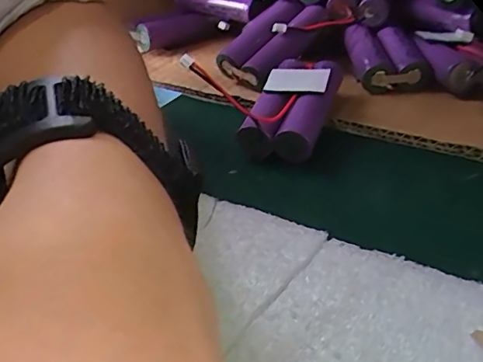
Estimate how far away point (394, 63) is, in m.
0.28
